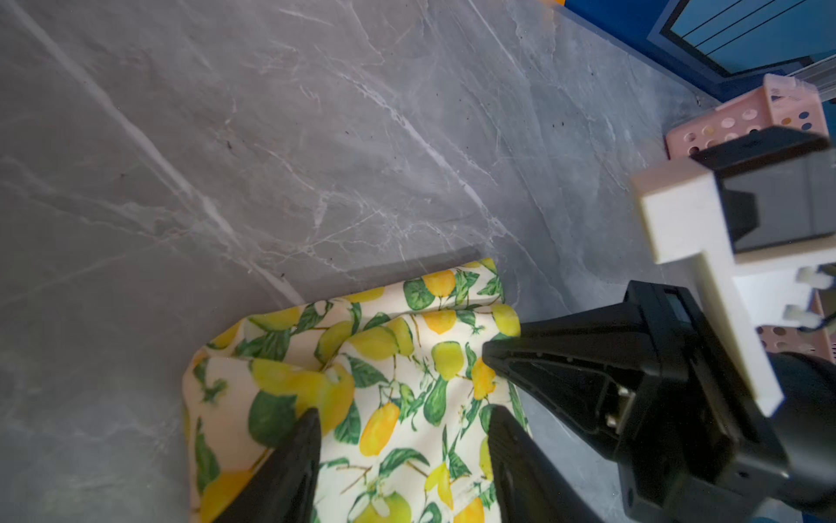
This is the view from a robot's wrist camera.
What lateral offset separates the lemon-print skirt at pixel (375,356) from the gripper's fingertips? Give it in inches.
left: 0.6 in
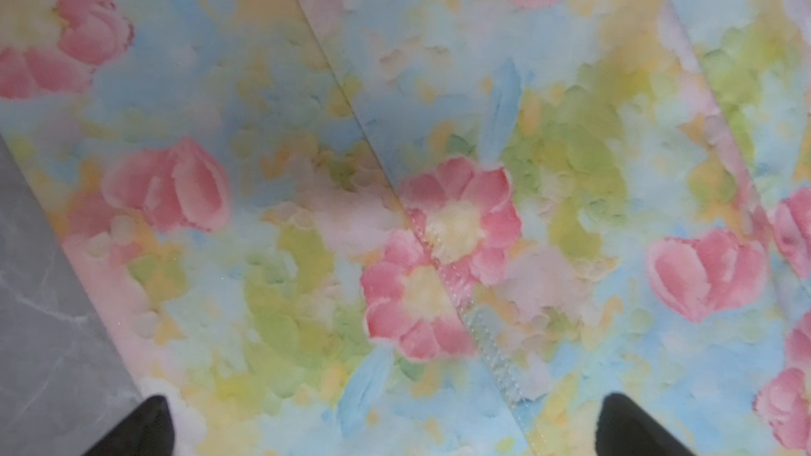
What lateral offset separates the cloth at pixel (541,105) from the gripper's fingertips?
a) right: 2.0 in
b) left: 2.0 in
a
